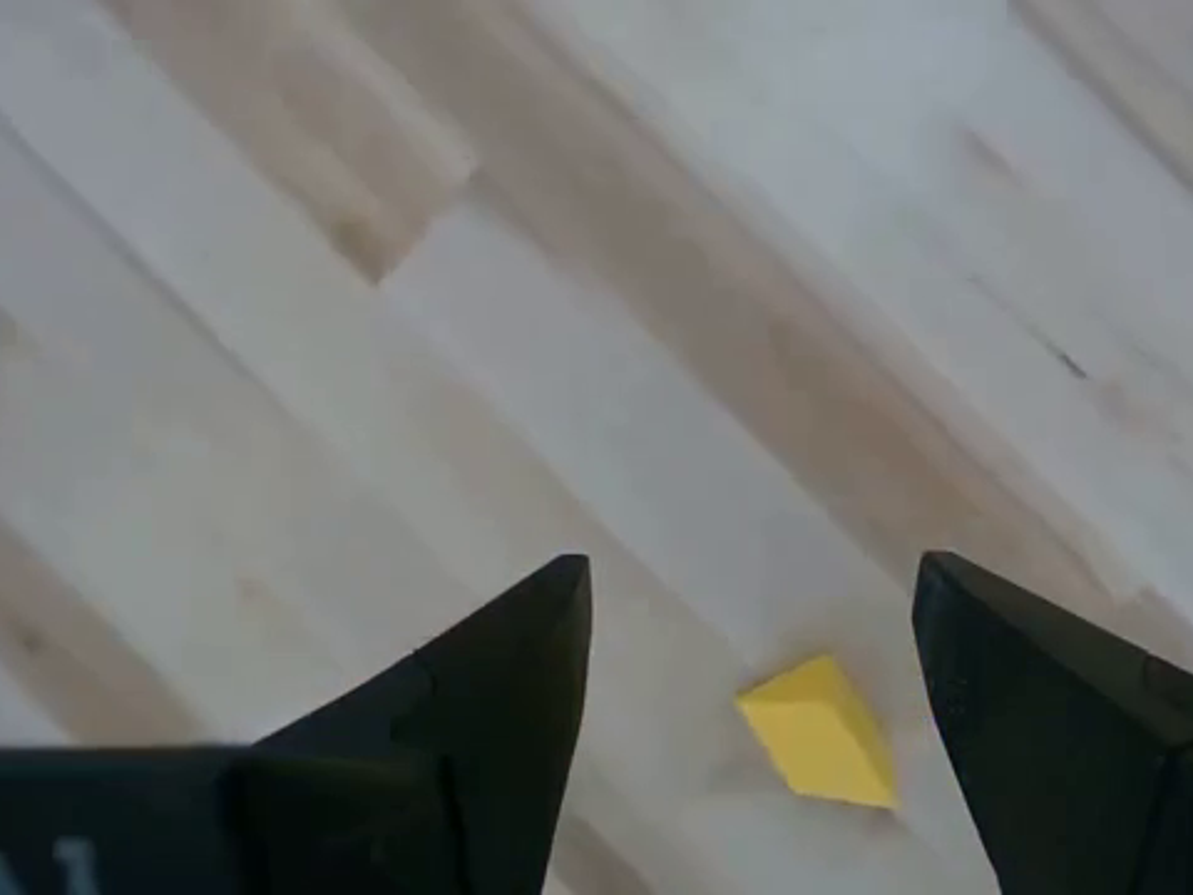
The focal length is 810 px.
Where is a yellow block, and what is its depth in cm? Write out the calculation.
Pixel: (809, 717)
Edge pixels: (783, 674), (863, 803)
Apparent span = √((863 - 783)² + (803 - 674)²) = 152 px
Real span ≈ 3.6 cm
Depth = focal length · real span / apparent span = 810 · 3.6 / 152 = 19.2 cm
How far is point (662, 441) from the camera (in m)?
0.214
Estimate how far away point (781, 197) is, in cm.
20.1
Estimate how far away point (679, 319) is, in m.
0.209
